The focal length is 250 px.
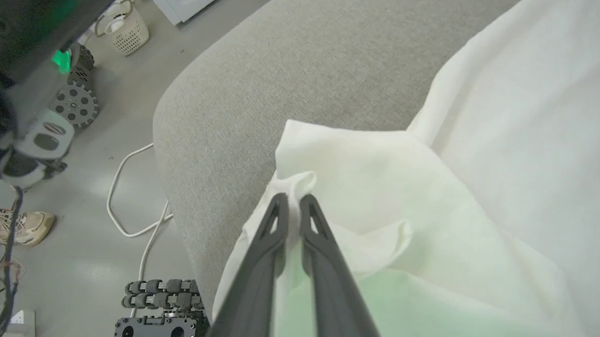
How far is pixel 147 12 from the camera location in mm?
1401

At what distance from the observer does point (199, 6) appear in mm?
1146

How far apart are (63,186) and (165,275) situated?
0.65m

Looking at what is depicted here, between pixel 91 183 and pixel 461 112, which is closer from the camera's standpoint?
pixel 461 112

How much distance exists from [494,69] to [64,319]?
1.00 meters

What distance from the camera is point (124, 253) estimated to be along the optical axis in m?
0.66

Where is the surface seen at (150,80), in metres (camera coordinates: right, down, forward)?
(-0.620, -0.364, 1.028)

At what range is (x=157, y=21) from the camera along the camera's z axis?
129.4 centimetres

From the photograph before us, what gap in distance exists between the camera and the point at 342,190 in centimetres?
16.0

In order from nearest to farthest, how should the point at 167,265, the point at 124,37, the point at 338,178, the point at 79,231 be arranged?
the point at 338,178
the point at 167,265
the point at 79,231
the point at 124,37

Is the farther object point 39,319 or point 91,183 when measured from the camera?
point 91,183

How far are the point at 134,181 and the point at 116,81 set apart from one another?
0.66 m

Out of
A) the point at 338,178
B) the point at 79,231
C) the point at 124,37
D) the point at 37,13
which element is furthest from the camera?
the point at 124,37

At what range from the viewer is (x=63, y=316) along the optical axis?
631mm

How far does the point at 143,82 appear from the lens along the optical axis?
1.04 m

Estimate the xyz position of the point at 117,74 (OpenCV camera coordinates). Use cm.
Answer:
(-86.3, -44.4, 116.0)

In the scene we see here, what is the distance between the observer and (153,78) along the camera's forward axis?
1.02m

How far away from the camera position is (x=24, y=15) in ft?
0.24

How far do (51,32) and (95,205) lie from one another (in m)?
0.92

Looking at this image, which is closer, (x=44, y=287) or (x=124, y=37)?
(x=44, y=287)

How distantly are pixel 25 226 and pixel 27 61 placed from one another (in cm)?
107.4

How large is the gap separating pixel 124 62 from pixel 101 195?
75.7cm

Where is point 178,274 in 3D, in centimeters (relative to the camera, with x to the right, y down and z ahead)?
(-28.3, 24.7, 58.2)
